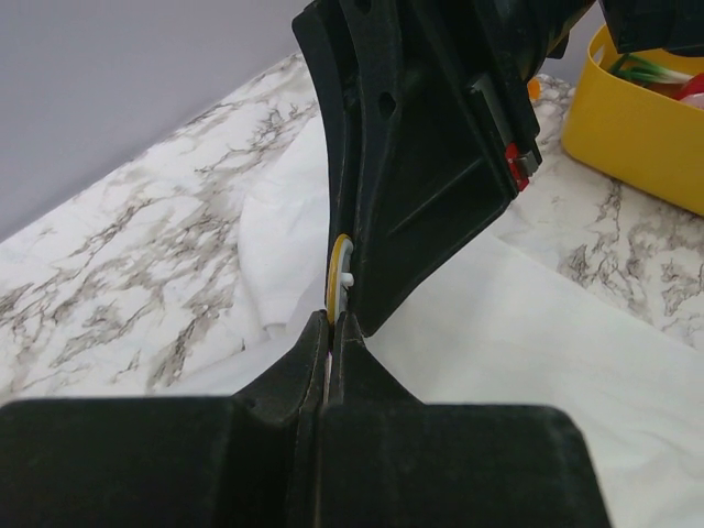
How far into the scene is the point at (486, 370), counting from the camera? 14.6 inches from the camera.
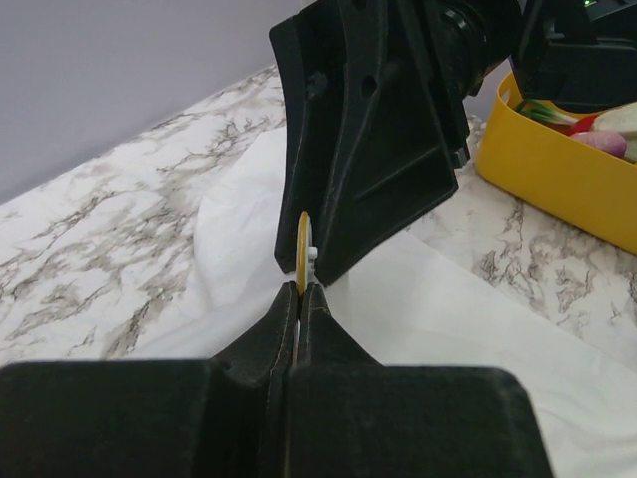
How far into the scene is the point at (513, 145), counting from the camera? 19.8 inches from the camera.
